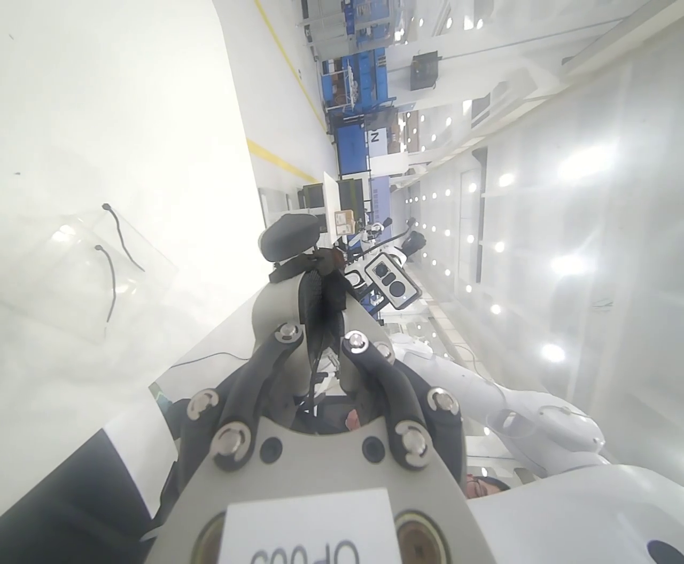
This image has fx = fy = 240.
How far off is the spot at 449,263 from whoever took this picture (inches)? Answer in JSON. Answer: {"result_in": 249.5}
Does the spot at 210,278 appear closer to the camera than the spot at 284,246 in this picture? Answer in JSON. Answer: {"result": false}
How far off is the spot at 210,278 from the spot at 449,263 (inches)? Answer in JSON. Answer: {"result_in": 270.0}
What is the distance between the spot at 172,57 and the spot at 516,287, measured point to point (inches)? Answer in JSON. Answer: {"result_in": 215.3}
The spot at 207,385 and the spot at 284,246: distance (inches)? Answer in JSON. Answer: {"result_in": 56.2}
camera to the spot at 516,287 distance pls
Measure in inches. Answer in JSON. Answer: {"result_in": 172.4}
